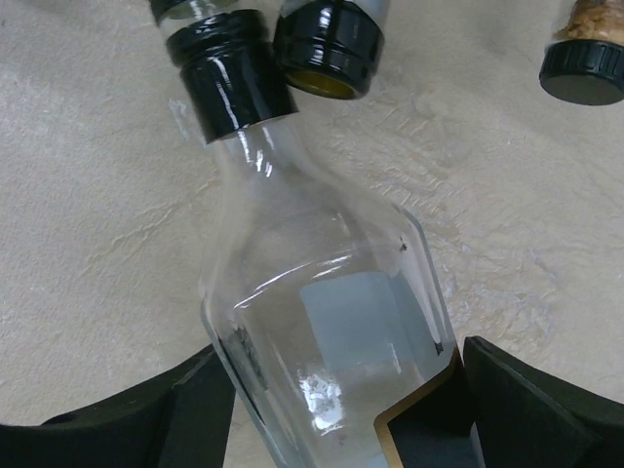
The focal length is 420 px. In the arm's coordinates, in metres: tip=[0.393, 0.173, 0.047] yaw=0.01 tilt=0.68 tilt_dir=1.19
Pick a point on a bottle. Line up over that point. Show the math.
Bottle: at (602, 29)
Spot straight below the gripper: (354, 343)
Gap right in the picture: about 0.070 m
Gap up in the picture: about 0.101 m
Picture right, in the arm's axes = (cos(yaw), sin(yaw)) = (cos(0.01), sin(0.01)) = (1.000, 0.010)
Picture up, in the arm's axes = (-sin(yaw), cos(yaw)) = (-0.010, 1.000)
Move = gap right * picture right + gap up * picture up = 0.070 * (1.000, 0.010) + 0.101 * (-0.010, 1.000) = (0.069, 0.102) m
New position = tip + move = (0.393, 0.173) + (0.069, 0.102) = (0.462, 0.275) m
Distance to move = sqrt(0.069^2 + 0.102^2) = 0.123 m
Lined up before the move (within 0.02 m)? 0.123 >= 0.02, so no
